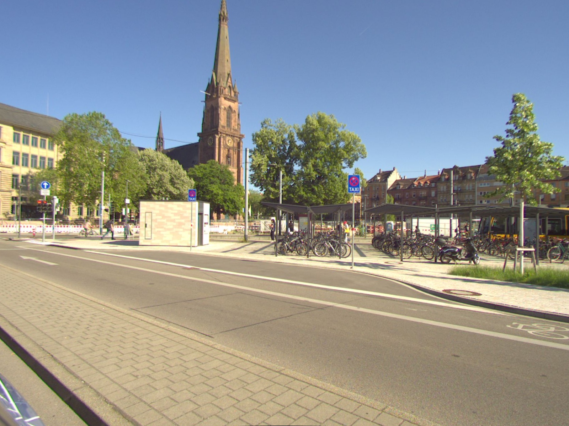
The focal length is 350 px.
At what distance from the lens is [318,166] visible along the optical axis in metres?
58.6

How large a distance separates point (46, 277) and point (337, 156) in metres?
53.3

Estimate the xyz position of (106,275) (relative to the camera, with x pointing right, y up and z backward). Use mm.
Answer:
(-4992, -1712, -9966)

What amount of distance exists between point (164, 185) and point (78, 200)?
18.0 m

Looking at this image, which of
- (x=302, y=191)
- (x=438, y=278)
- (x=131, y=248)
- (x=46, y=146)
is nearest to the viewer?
(x=438, y=278)

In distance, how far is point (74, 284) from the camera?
27.5ft

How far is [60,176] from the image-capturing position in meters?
60.7

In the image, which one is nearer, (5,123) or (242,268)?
(242,268)

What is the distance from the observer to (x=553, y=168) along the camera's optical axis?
10821 mm

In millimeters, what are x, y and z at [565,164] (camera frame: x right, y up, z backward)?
(9233, 1555, -11650)

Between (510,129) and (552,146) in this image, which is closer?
(552,146)

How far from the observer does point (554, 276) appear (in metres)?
10.1

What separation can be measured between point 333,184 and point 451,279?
158 ft

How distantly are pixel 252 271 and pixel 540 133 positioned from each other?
1039cm

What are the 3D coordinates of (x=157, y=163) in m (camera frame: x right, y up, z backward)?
(-25.82, 9.82, -72.27)

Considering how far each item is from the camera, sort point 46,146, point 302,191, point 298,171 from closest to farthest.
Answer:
point 302,191 < point 298,171 < point 46,146

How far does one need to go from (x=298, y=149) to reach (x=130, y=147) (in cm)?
3174

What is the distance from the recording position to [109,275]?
1017 centimetres

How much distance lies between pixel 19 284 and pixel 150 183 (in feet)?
217

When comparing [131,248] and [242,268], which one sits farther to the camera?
[131,248]

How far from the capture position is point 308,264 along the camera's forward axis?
43.9ft

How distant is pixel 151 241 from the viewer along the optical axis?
22.3 meters

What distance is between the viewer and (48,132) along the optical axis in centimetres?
7568
